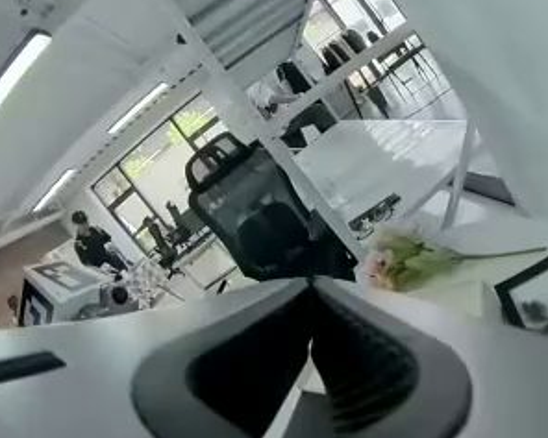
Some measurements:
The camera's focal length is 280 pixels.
Question: Need depth of the spot at pixel x=269, y=21 from the camera. Give it in meters. Reply in plain English.
Answer: The distance between the lens and the spot at pixel x=269, y=21 is 1.1 meters.

Question: Where along the depth axis is the spot at pixel x=100, y=185, counting from the camera? Give it in meters. Reply in plain English.
Answer: In camera coordinates, the spot at pixel x=100, y=185 has a depth of 5.1 meters.

Question: How far off is the spot at pixel x=345, y=191 from whoever took this picture? Give it in meters. Reply in plain English.
Answer: Along the camera's viewing axis, the spot at pixel x=345, y=191 is 1.1 meters out.

Question: Give me the direct distance from the spot at pixel x=186, y=82 to the spot at pixel x=269, y=21. Give it in meters. Reply in plain English.
Answer: The 3D distance between the spot at pixel x=186, y=82 and the spot at pixel x=269, y=21 comes to 4.0 meters.

Question: Which of the two, the spot at pixel x=543, y=285 or the spot at pixel x=186, y=82, is further from the camera? Reply in plain English.
Answer: Looking at the spot at pixel x=543, y=285 and the spot at pixel x=186, y=82, the one further back is the spot at pixel x=186, y=82.

